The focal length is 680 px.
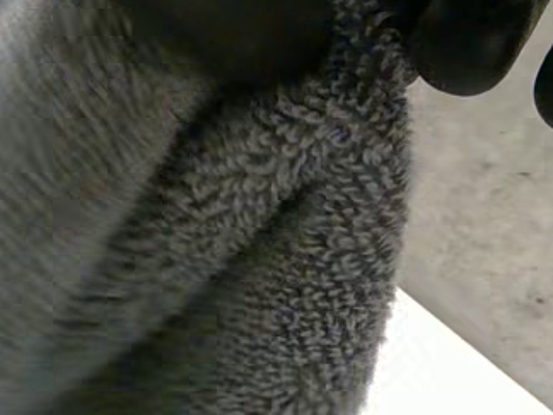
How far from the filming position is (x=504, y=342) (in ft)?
2.08

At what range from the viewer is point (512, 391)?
609 millimetres

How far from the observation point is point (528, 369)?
24.63 inches

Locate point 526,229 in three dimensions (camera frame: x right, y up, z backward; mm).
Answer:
(234, -22, -610)

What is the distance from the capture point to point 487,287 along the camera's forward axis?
25.10 inches

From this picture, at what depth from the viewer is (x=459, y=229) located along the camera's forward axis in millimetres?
645

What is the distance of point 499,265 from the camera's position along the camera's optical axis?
62.8 cm

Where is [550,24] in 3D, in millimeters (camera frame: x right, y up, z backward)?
(249, 166, -575)

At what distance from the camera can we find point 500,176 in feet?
2.02

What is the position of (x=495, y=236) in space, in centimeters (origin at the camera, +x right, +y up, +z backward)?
(20.9, -2.9, -62.7)

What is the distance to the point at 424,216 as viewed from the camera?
0.66 m

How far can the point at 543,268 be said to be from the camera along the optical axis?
0.61 m
